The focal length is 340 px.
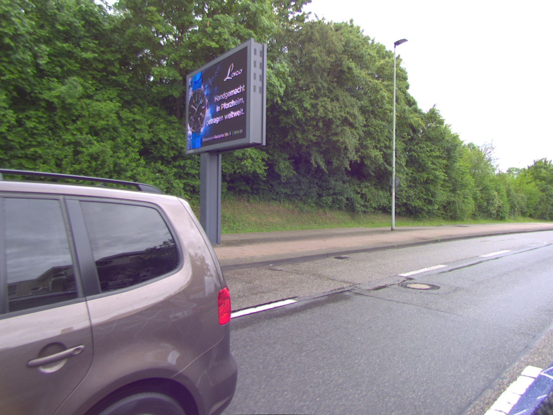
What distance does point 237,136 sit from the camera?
9.86 meters

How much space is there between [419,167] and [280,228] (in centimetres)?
1710

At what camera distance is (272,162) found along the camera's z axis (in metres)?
19.6

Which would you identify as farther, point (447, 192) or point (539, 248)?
point (447, 192)

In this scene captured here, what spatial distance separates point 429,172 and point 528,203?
99.5ft

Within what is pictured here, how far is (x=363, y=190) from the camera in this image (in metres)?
25.1

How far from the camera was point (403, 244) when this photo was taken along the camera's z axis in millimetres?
13774

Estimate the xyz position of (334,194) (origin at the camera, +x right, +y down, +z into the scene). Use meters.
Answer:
(3.98, -0.84, 23.63)

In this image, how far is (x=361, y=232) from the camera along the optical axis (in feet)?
56.1

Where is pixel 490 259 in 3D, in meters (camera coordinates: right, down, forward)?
(6.57, 1.54, 10.52)

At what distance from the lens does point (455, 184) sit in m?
34.4

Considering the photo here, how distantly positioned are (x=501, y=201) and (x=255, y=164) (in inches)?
1370

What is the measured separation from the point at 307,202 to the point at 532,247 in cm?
1219

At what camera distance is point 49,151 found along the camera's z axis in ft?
39.4

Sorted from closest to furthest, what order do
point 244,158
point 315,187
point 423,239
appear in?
1. point 423,239
2. point 244,158
3. point 315,187

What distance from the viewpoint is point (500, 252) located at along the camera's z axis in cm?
1199

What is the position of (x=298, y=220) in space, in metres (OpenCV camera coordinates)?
(1.31, 0.72, 20.35)

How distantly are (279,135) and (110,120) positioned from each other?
8.95 m

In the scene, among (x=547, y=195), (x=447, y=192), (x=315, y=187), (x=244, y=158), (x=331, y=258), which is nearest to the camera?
(x=331, y=258)

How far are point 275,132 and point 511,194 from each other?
133 feet

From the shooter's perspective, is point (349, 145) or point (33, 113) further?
point (349, 145)

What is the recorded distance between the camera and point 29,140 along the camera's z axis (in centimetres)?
1202

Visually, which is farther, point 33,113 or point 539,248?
point 539,248
